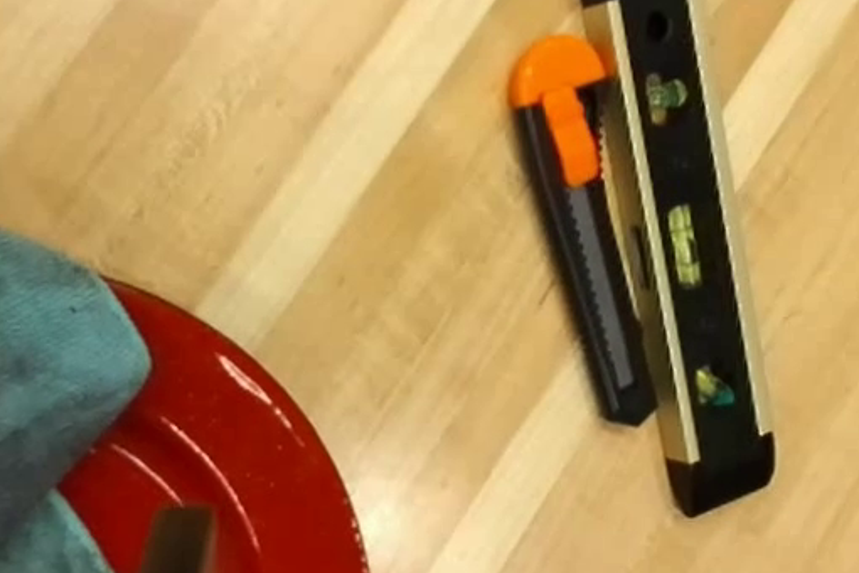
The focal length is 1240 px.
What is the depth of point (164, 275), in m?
0.41
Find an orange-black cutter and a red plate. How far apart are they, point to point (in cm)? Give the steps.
Orange-black cutter: pixel (558, 76), depth ≈ 44.3 cm
Red plate: pixel (214, 444), depth ≈ 40.0 cm
Offset across the image ≈ 17.7 cm
Depth offset = 44.3 - 40.0 = 4.3 cm
Straight-line distance = √(offset across the image² + depth offset²) = √(17.7² + 4.3²) = 18.2 cm
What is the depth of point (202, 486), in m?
0.41
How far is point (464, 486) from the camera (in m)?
0.46
